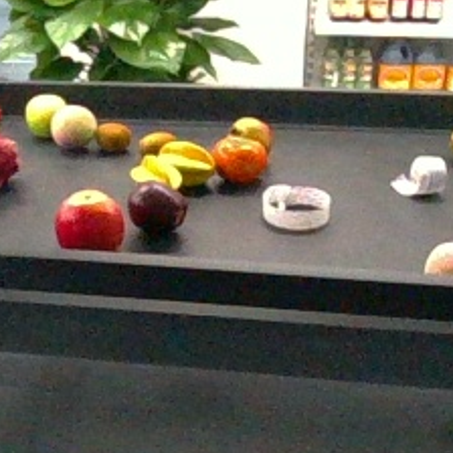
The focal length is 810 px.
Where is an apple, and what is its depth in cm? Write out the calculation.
Position in the image: (89, 217)
Opposite edges: (55, 219), (124, 219)
Size in pixels = 124 - 55 = 69 px
Real size ≈ 9.2 cm
Depth = focal length × real size / size in pixels = 810 × 9.2 / 69 = 108.0 cm
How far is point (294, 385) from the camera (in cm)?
83.5
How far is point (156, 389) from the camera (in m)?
0.834
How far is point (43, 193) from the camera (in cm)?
128.1
